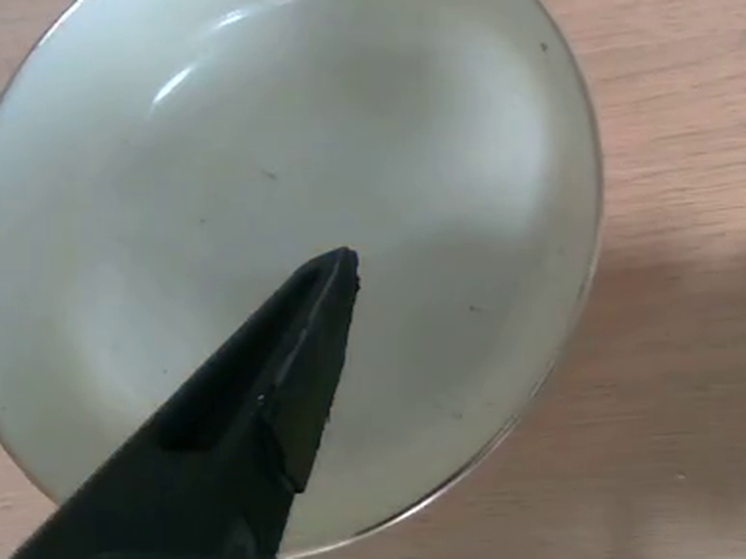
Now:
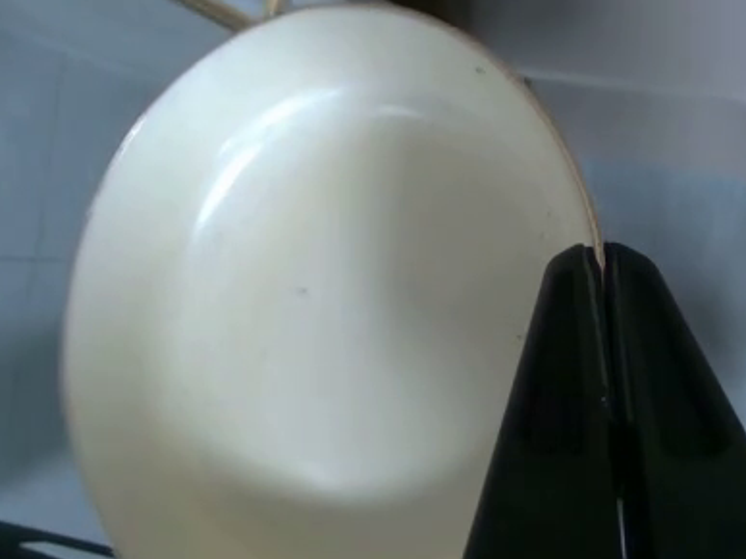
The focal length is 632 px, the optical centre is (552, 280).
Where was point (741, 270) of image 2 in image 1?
hidden
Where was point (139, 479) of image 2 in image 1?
out of view
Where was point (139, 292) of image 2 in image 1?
out of view
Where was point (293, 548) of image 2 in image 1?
out of view
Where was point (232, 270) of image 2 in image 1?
out of view
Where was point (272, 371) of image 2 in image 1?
out of view
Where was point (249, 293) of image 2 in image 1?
out of view
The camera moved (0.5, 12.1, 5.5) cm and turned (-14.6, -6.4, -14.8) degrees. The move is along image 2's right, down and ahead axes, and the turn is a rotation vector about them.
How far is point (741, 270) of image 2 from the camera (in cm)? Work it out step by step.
In image 1: hidden, so can't triangulate
Estimated depth: about 88.2 cm
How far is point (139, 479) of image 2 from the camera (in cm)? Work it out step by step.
In image 1: out of view, so can't triangulate
Estimated depth: about 18.3 cm
